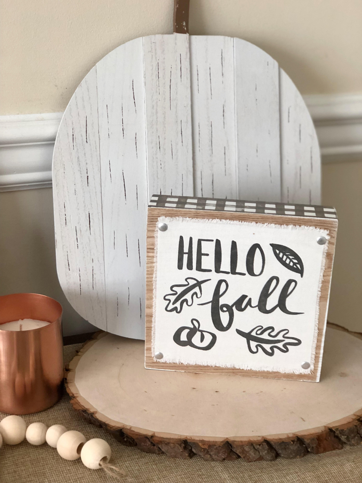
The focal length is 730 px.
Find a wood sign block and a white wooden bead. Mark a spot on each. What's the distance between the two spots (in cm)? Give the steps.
Wood sign block: pixel (238, 286), depth: about 57.9 cm
White wooden bead: pixel (95, 453), depth: about 51.8 cm
Gap in the image plane: about 15.5 cm
Depth gap = 57.9 - 51.8 = 6.1 cm
Straight-line distance = sqrt(gap in the image plane^2 + depth gap^2) = sqrt(15.5^2 + 6.1^2) = 16.7 cm
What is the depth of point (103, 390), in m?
0.57
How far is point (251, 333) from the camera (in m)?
0.59
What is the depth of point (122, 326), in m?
0.64
